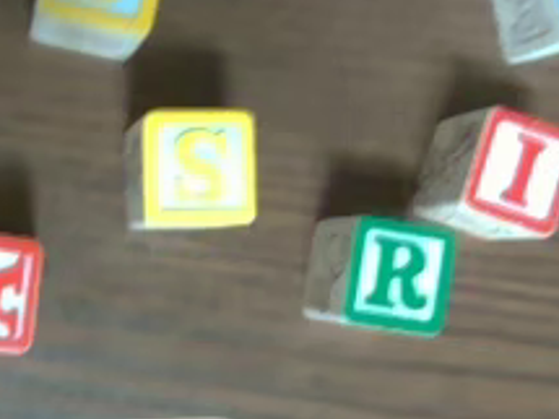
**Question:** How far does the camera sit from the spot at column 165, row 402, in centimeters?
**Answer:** 25.1 cm

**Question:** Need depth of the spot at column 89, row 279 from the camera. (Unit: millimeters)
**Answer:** 245 mm

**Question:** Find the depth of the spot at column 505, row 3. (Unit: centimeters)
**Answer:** 28.8 cm

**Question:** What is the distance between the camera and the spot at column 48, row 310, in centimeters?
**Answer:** 24.1 cm

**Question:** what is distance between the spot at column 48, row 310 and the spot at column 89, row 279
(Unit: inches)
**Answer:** 0.6 in

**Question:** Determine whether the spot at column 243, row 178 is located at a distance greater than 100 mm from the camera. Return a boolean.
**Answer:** True

